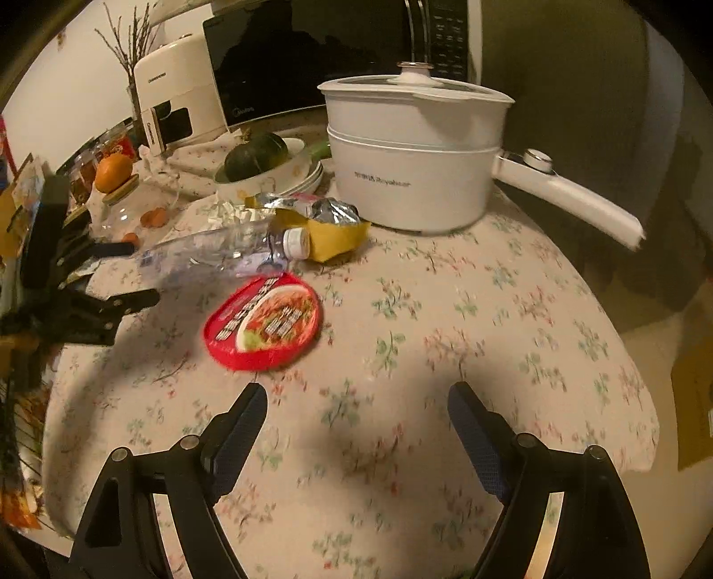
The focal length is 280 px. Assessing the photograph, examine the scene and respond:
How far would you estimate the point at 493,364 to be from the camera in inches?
8.33

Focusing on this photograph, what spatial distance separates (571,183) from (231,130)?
0.558 metres

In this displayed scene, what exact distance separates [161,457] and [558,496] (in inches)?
9.77

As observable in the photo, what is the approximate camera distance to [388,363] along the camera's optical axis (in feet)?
0.730

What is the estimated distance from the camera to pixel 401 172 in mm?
252

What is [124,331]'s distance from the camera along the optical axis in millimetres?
265

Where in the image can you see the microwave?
[312, 53]

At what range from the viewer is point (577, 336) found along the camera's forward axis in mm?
217

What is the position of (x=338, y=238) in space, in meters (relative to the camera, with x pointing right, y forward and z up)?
(-0.019, 0.263, 0.073)

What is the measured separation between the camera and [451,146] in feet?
0.720

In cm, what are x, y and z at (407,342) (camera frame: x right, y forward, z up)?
(4.2, 23.3, -2.5)

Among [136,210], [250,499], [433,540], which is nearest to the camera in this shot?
[433,540]

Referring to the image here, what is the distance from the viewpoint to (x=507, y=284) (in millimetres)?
266

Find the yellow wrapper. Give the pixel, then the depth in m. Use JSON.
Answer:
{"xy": [329, 227], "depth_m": 0.256}

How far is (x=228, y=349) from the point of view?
196 millimetres

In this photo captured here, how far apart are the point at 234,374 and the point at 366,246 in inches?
7.92

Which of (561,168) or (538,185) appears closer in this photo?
(538,185)

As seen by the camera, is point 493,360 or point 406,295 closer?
point 493,360

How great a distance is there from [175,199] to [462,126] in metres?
0.527
